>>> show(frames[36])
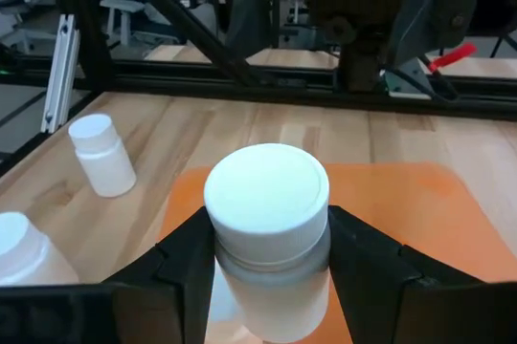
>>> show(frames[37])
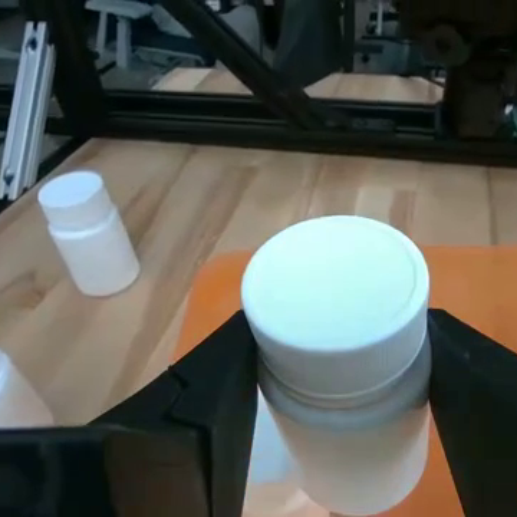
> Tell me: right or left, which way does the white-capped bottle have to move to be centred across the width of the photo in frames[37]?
right
